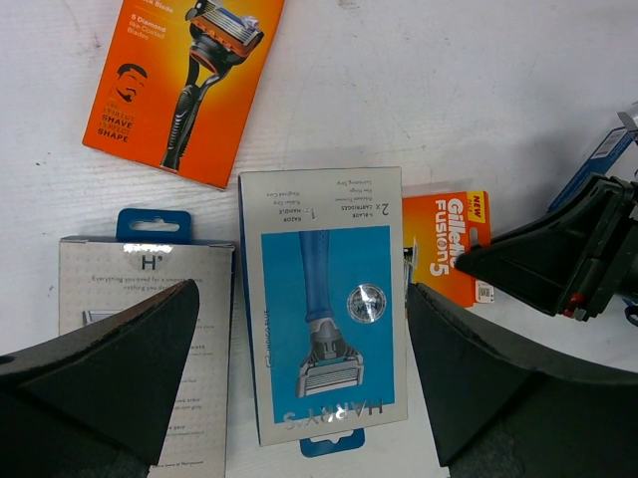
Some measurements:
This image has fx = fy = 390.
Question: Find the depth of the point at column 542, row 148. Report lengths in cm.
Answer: 37.2cm

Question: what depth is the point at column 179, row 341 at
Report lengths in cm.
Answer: 12.9cm

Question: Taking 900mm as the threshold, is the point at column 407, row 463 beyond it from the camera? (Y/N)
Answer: N

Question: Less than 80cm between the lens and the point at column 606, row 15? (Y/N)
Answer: Y

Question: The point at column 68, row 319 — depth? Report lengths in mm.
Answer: 258mm

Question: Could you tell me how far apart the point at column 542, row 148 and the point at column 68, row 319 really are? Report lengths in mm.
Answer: 423mm

